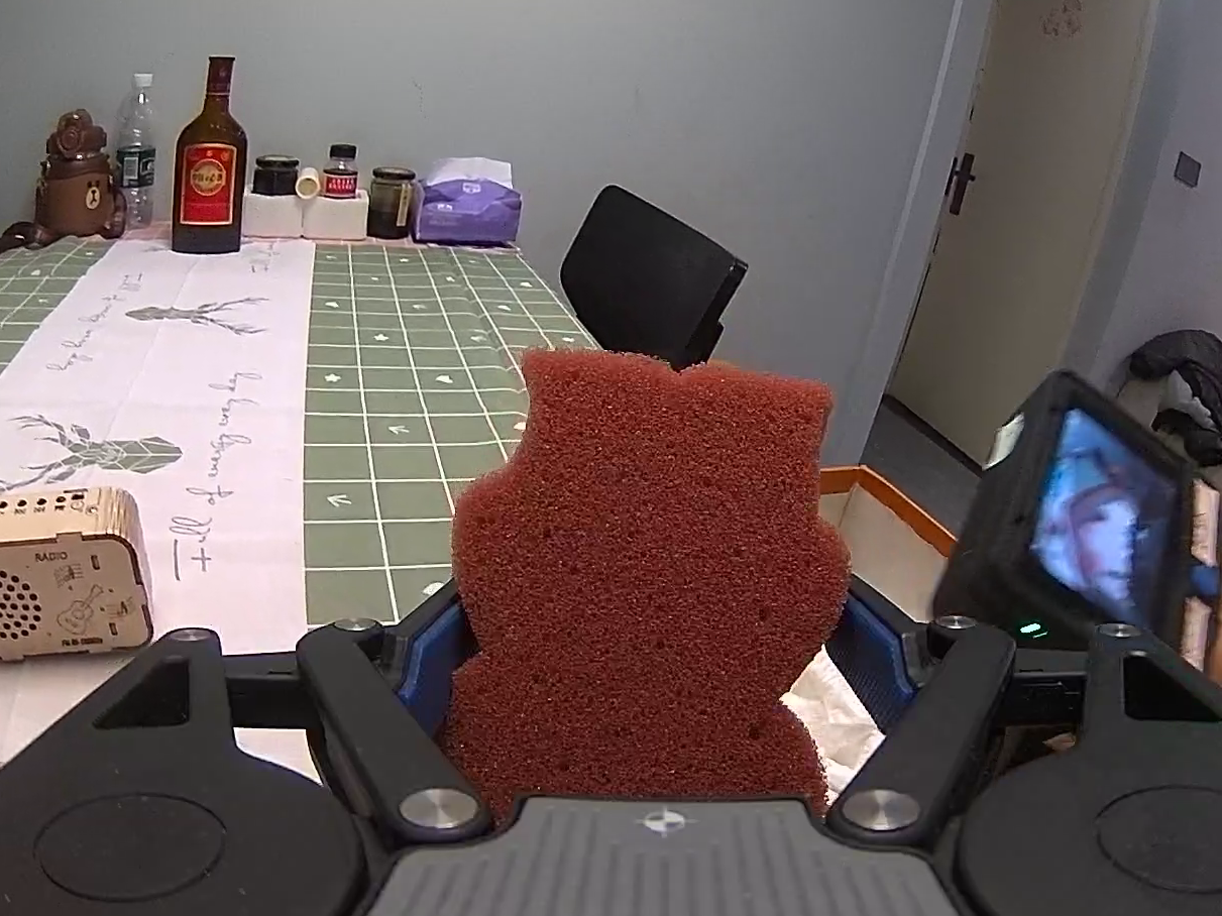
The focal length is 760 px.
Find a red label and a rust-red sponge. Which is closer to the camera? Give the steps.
Red label: pixel (207, 172), depth ≈ 76.8 cm
Rust-red sponge: pixel (650, 567), depth ≈ 10.9 cm
Comparison: 10.9 < 76.8
Closer to the camera: rust-red sponge
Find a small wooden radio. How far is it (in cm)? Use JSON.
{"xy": [39, 572], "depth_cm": 22.8}
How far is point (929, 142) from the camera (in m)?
1.41
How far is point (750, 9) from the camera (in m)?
1.14
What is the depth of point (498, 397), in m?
0.61
